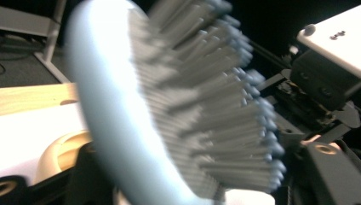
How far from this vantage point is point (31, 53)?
5.171 feet

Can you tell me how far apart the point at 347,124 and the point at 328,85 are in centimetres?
3.5

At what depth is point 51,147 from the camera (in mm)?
190

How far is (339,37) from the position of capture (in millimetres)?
125

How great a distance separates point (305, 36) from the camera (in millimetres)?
131

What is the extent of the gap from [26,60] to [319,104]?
6.315 feet

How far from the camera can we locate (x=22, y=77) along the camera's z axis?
1313mm

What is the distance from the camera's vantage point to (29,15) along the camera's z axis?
130.6 centimetres

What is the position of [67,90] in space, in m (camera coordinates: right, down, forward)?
(-0.279, -0.031, 0.454)

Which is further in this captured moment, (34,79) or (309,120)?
(34,79)

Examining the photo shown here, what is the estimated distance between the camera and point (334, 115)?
146 millimetres

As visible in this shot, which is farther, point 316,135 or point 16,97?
point 16,97

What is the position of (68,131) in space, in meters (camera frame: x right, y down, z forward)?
(-0.204, 0.053, 0.334)

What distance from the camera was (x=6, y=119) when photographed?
29.4 cm

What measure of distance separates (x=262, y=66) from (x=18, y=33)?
2.03 meters

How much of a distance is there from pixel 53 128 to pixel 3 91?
0.462 ft

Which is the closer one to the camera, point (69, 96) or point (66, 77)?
point (69, 96)

